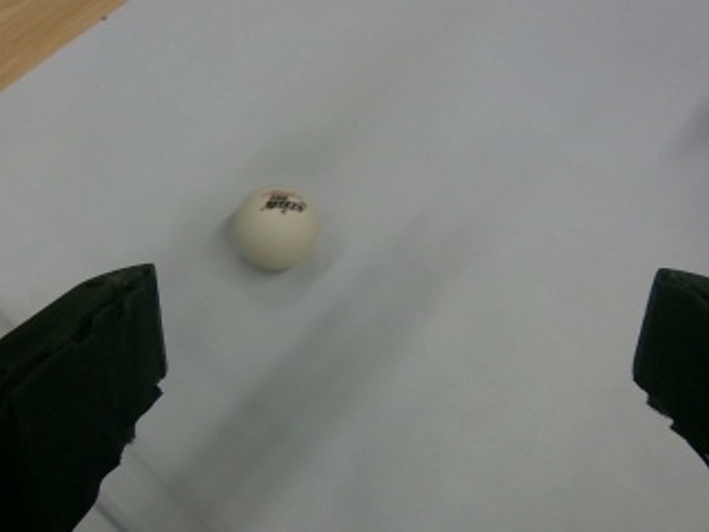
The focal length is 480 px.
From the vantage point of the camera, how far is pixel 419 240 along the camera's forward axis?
0.254 meters

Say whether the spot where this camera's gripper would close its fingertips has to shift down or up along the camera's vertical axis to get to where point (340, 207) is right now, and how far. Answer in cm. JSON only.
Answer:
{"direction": "up", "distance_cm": 3.8}

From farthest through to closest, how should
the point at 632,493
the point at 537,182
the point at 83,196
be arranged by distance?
the point at 537,182 > the point at 83,196 > the point at 632,493

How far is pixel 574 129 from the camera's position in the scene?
28.2 cm

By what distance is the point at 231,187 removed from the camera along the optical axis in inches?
10.06

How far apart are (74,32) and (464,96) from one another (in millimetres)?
235

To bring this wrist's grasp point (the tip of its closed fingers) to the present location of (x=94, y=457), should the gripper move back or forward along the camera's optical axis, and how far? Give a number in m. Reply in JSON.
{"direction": "back", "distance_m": 0.045}

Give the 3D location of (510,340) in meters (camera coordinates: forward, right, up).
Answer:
(0.241, 0.079, -0.037)

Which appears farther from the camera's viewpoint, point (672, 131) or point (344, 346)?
point (672, 131)

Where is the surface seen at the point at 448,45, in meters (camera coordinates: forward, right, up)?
(0.294, 0.058, 0.136)

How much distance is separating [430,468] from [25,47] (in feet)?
1.069

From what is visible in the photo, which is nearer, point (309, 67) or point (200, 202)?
point (200, 202)

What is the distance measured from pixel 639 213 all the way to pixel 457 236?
106mm

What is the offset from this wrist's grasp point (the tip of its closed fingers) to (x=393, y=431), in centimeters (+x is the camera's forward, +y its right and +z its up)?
(11.2, 0.8, -7.1)

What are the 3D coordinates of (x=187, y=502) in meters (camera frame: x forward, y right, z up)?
(0.209, -0.073, -0.104)

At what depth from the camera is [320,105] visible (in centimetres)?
27.5

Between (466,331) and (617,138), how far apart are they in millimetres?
152

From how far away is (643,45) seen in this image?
1.000ft

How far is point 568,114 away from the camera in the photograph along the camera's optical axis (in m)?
0.285

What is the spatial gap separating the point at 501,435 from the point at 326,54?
9.13 inches

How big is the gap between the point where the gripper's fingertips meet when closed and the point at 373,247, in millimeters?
139

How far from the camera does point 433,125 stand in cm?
27.6

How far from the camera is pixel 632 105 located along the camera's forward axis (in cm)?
29.0

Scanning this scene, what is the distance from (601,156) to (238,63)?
0.717ft

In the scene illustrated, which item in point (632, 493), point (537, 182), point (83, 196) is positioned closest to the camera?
point (632, 493)

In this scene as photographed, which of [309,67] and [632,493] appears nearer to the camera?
[632,493]

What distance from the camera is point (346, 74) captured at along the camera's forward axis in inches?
11.12
